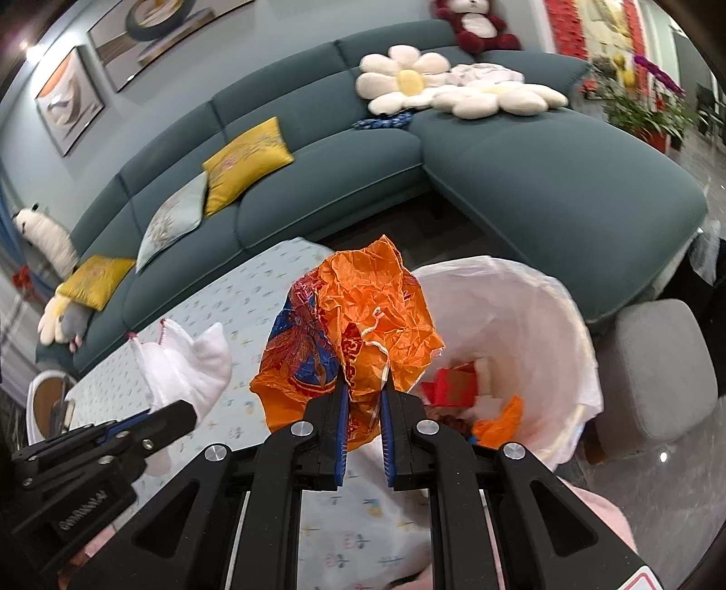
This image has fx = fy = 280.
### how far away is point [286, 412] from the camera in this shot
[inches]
5.8 inches

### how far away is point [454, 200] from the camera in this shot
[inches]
28.9 inches

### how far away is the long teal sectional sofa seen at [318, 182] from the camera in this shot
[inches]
33.2 inches

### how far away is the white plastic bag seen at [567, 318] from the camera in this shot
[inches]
9.1 inches

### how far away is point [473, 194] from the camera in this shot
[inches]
24.2 inches

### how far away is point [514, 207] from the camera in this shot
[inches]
19.3 inches

